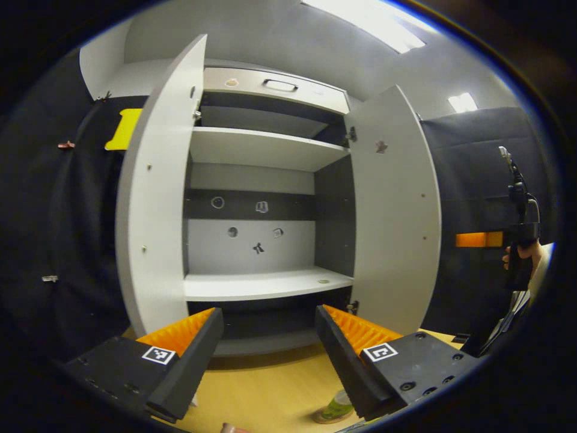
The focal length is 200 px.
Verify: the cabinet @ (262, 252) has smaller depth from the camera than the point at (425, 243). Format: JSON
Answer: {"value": false}
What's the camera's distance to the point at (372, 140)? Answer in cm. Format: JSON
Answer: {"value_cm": 46.5}
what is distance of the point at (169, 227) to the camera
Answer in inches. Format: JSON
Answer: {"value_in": 10.4}
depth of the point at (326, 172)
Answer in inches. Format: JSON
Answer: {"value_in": 27.8}
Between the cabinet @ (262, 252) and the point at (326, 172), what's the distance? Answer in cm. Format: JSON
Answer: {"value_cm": 41.5}
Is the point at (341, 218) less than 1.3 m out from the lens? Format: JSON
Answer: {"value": true}
